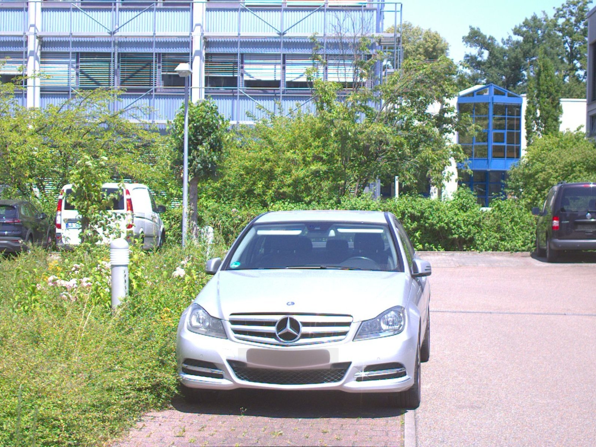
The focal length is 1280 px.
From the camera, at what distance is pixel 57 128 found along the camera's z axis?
124 feet

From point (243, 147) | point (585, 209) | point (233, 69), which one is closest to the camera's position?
point (585, 209)

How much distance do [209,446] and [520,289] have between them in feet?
49.8

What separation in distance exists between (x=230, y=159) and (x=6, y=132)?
9.56 meters

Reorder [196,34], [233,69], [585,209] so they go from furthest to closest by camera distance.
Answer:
[233,69] → [196,34] → [585,209]

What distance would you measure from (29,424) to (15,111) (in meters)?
32.2

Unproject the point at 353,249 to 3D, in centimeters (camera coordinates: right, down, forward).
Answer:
(54, 25, 1233)

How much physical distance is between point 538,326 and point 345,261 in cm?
475

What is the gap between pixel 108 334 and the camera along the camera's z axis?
9.76 metres

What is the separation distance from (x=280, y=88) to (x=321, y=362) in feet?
120

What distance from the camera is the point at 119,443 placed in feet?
25.8

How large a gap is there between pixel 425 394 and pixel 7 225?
73.6 ft

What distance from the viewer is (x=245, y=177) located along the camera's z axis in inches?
1405

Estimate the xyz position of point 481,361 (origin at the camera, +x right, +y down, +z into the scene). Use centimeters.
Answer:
(178, 133, 1237)

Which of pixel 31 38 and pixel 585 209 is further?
pixel 31 38

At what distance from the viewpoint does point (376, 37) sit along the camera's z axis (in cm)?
4455

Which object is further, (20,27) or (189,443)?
(20,27)

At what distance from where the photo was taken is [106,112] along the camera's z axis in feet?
123

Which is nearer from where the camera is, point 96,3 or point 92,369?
point 92,369

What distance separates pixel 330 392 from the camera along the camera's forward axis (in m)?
8.87

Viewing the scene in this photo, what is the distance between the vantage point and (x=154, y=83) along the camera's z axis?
5204 cm

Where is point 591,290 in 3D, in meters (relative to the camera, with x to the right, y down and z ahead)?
(5.11, 1.16, 22.26)

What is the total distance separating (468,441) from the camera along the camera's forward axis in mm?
8284
